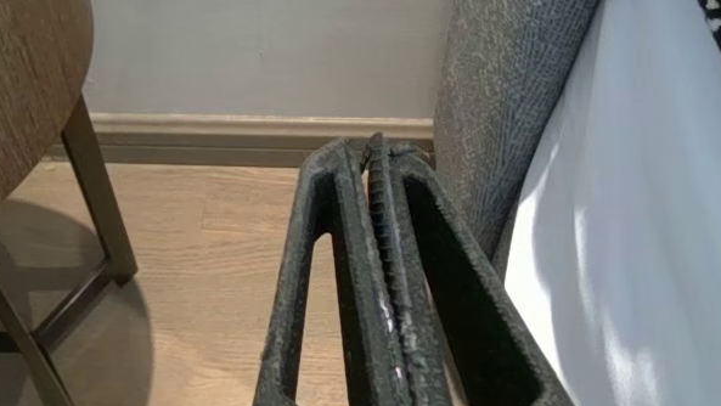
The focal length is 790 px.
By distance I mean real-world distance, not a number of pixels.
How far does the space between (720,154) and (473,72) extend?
332 mm

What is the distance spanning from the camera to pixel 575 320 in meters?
0.40

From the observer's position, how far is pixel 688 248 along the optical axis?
28.5 centimetres

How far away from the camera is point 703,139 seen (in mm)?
274

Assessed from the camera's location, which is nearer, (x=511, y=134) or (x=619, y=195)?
(x=619, y=195)

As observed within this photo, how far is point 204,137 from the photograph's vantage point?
986 millimetres

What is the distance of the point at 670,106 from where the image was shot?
11.71 inches

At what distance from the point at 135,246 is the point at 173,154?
0.13 m

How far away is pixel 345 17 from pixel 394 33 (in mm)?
53

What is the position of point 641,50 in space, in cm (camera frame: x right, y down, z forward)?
(10.8, -6.0, 32.4)

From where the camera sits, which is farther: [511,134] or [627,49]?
[511,134]

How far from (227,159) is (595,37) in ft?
2.25

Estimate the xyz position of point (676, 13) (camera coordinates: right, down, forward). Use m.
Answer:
(0.109, -0.067, 0.292)

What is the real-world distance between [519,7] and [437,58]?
1.332 feet

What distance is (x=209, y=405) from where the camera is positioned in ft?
2.78

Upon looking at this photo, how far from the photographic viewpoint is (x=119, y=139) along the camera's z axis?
0.99m

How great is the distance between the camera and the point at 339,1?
780 mm

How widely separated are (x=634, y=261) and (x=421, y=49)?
20.88 inches

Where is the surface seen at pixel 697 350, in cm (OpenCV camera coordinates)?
(11.1, 4.9, 28.2)

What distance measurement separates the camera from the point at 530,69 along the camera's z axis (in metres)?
0.45
